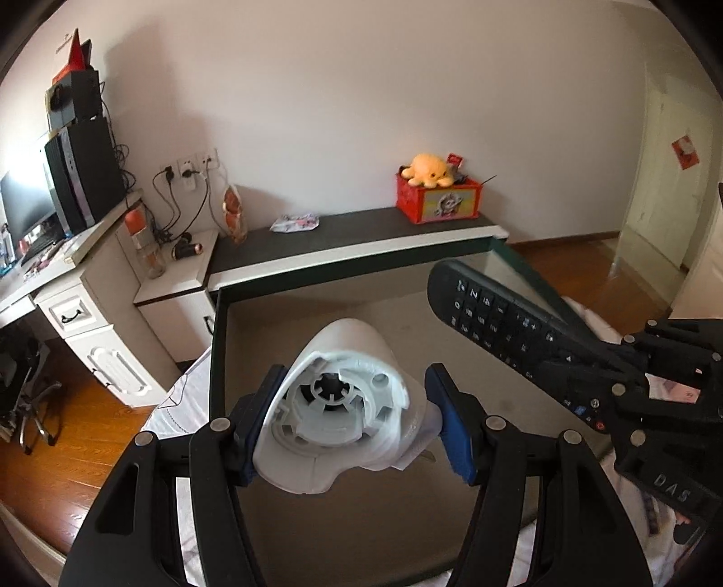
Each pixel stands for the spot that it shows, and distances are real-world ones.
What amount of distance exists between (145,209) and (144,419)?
87.2cm

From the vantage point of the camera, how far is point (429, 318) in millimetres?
254

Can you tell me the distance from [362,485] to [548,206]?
197.3 centimetres

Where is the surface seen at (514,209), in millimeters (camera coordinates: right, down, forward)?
(945, -526, 1405)

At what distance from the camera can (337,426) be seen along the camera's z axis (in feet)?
0.286

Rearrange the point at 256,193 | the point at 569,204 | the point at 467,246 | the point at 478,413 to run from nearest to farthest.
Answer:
1. the point at 478,413
2. the point at 467,246
3. the point at 256,193
4. the point at 569,204

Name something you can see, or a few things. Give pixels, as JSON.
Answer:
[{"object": "glass-sided box", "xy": [217, 343]}]

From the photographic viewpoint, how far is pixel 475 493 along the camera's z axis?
13.2cm

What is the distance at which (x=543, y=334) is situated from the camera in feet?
0.368

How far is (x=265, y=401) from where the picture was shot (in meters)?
0.086

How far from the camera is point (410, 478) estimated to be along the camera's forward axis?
0.147m

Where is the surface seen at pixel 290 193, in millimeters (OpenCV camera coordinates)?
(-262, -422, 1058)

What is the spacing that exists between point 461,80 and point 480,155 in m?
0.393

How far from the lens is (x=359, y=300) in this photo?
263 mm

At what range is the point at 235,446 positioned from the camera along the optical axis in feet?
0.223

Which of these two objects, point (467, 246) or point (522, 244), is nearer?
point (467, 246)

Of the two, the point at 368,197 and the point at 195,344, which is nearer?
the point at 195,344
